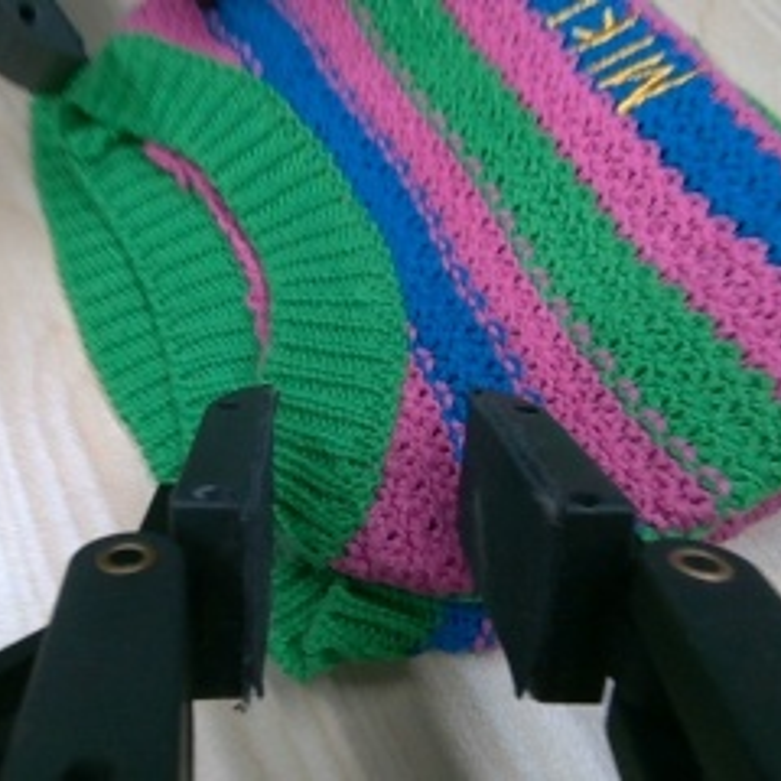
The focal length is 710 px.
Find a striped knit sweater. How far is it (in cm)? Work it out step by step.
Location: (408, 203)
Edge pixels: (139, 439), (744, 95)
Apparent span = sqrt((744 - 139)**2 + (439 - 95)**2) = 696 px
Real span ~ 11.5 cm
Distance = focal length * real span / apparent span = 710 * 11.5 / 696 = 11.7 cm
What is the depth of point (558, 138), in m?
0.120
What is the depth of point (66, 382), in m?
0.137
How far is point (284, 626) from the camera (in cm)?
9.8
